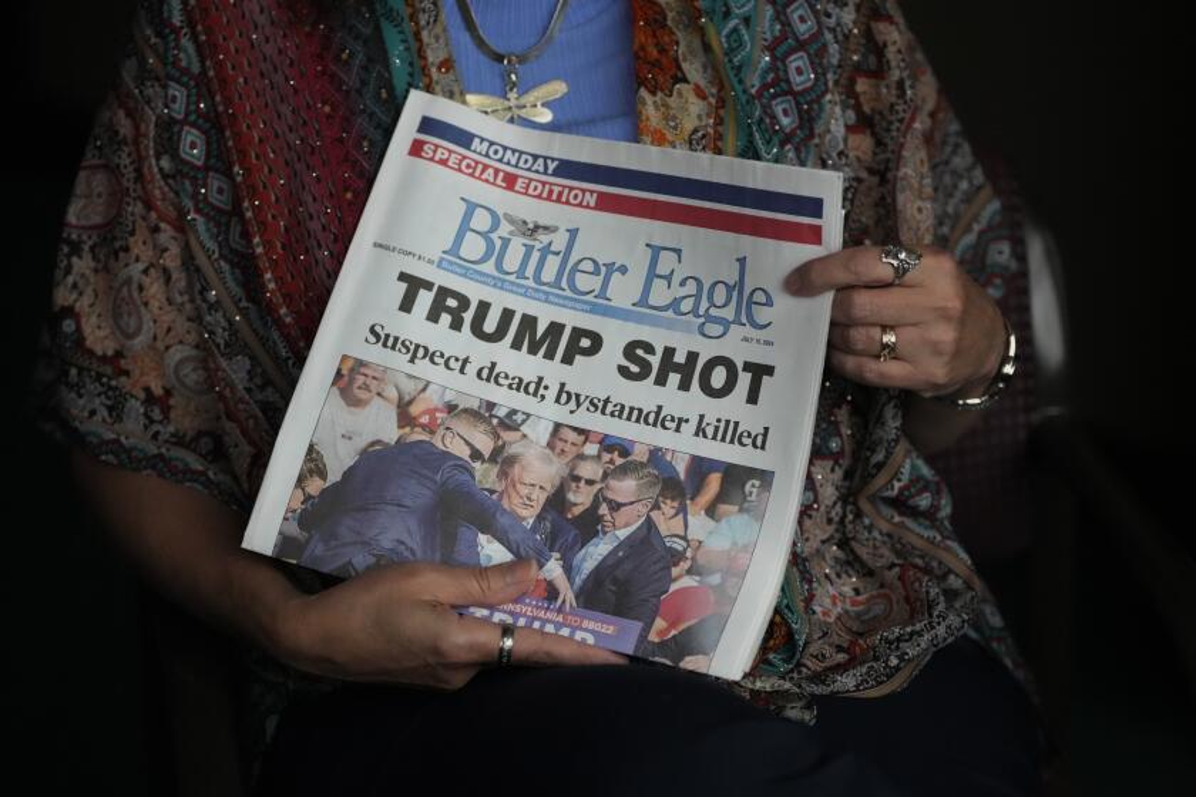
Measure pixel 242,312 to the dragonfly pendant @ 520,103, straight line.
The distance from pixel 242,312 to the dragonfly pendant @ 520,103 is 0.208 m.
Let me know whether pixel 160,326 is farther from the camera than 0.6 m.
Yes.
distance pixel 728,635 and the folded newspaper @ 564,383
Pixel 728,635 and the folded newspaper @ 564,383 are 0.162 m apart.
How far from the camera would you say the dragonfly pendant is?
In this image, the depth of the dragonfly pendant is roughly 1.154 m.
depth of the folded newspaper @ 564,383
The range from the camera to the folded newspaper @ 564,383 is 1.043 m.
Give the 3D distance separating pixel 160,326 and pixel 659,352.
The direct distance between pixel 160,326 and pixel 659,352 works out to 0.311 m.
Estimate how far from the lens pixel 728,635 is.
In camera coordinates, pixel 728,635 has a depth of 1.025 m.
Is pixel 242,312 more than 0.5 m from where the picture was taken?
Yes.
